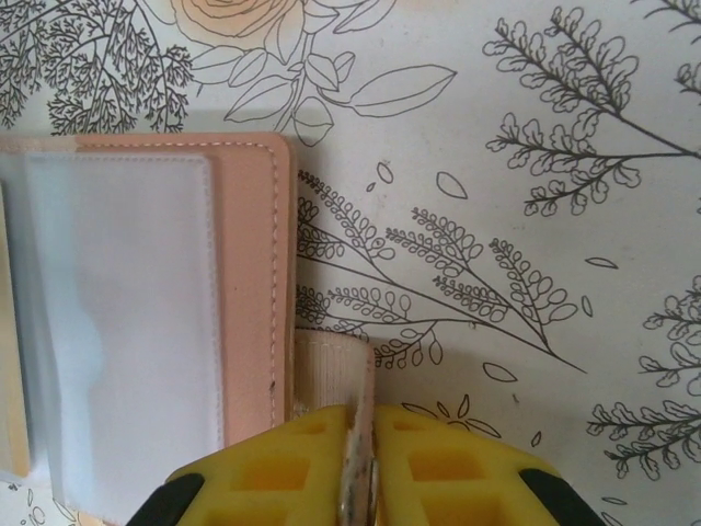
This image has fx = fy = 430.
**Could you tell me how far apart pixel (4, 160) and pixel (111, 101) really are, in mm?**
about 34 mm

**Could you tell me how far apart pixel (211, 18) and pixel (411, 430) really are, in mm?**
about 95 mm

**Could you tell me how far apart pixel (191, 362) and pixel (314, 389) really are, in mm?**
about 29 mm

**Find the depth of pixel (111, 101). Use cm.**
about 10.6 cm

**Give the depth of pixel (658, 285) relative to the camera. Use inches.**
about 2.8 in

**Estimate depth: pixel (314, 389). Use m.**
about 0.095 m

